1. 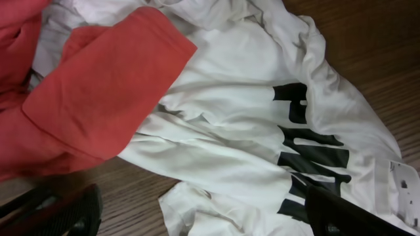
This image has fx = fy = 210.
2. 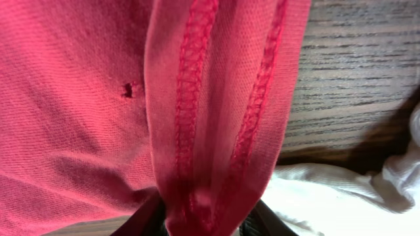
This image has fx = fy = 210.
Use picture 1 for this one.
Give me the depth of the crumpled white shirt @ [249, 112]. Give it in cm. 22.2
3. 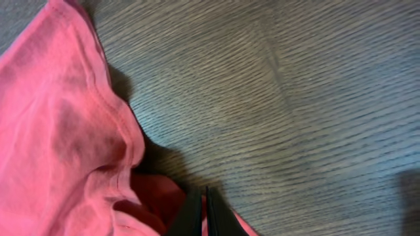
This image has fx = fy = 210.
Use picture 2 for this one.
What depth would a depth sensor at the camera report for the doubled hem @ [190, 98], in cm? 6.6
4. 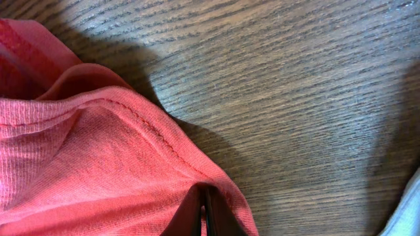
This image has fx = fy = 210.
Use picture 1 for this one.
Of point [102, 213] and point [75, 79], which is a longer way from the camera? point [102, 213]
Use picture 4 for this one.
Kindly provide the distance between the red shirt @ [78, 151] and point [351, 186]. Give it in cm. 11.7
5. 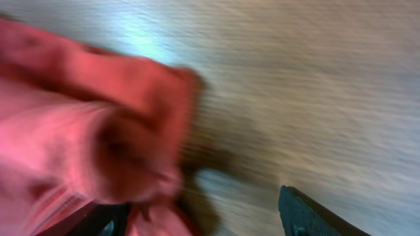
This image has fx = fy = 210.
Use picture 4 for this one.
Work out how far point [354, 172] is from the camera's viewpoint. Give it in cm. 8.1
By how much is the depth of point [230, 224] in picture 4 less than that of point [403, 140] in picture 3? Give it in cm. 5.4
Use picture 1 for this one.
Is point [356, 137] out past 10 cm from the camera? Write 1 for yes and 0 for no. 1
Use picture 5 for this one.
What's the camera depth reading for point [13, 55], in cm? 13.5
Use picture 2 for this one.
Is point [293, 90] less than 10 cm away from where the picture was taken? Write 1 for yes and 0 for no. 1
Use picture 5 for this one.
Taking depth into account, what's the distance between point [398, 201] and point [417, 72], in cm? 5.3
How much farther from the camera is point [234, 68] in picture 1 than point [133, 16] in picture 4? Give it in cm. 12.9
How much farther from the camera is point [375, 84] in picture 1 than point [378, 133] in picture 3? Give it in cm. 12.2
